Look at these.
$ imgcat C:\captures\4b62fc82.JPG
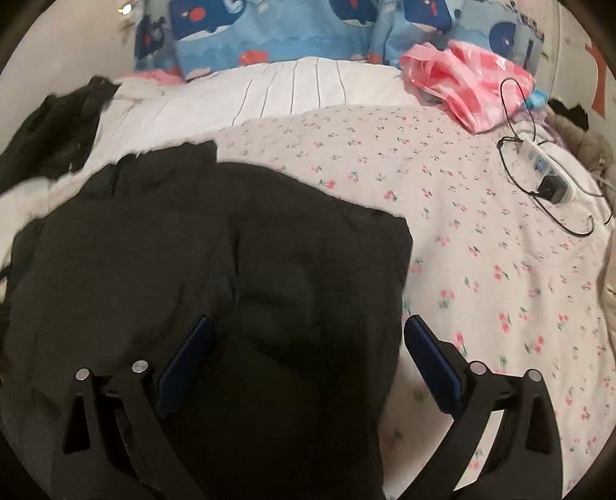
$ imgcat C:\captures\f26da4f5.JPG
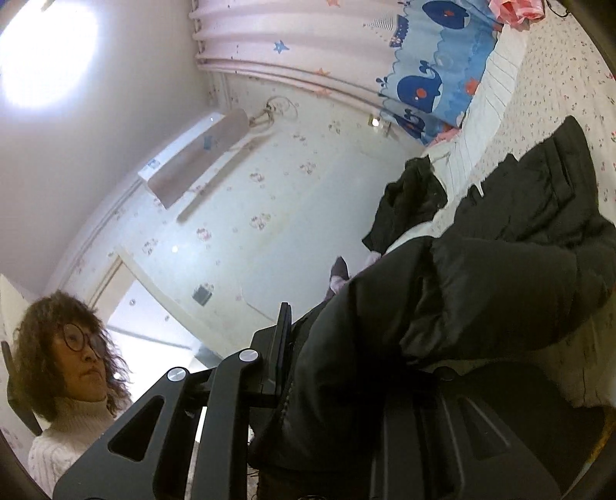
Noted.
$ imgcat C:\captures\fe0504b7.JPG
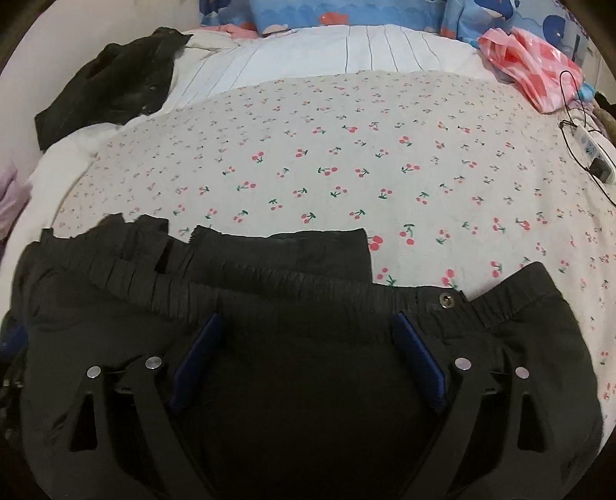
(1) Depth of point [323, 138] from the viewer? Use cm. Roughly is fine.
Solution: Approximately 25 cm
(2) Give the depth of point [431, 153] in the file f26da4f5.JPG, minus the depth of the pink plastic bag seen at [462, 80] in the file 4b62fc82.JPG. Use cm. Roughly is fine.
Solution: 75 cm
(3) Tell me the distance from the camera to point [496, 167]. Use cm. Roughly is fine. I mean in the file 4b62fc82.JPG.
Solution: Approximately 27 cm
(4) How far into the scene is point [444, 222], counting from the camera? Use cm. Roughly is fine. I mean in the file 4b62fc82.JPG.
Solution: Approximately 19 cm
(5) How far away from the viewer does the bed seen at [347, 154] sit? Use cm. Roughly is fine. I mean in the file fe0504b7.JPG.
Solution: Approximately 23 cm
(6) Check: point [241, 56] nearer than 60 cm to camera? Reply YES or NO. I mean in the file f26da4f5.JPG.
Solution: NO
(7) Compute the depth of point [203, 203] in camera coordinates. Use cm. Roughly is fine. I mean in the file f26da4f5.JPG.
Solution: Approximately 155 cm
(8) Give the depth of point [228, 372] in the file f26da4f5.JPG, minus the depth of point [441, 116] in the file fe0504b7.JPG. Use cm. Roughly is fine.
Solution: -17 cm
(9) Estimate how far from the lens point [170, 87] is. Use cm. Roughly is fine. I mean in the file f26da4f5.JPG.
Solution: Approximately 148 cm
